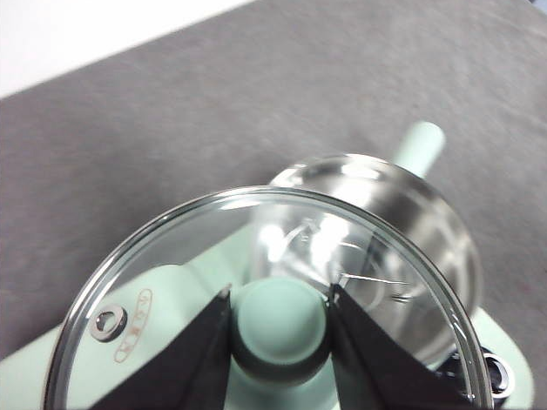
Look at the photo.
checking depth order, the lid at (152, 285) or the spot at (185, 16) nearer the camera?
The lid at (152, 285)
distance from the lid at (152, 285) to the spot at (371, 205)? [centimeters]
18.5 cm
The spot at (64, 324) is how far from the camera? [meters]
0.151 m
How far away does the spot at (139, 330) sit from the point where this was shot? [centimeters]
15.6 cm
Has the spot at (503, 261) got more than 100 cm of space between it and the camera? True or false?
False
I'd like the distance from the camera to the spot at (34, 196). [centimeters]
41.1 cm
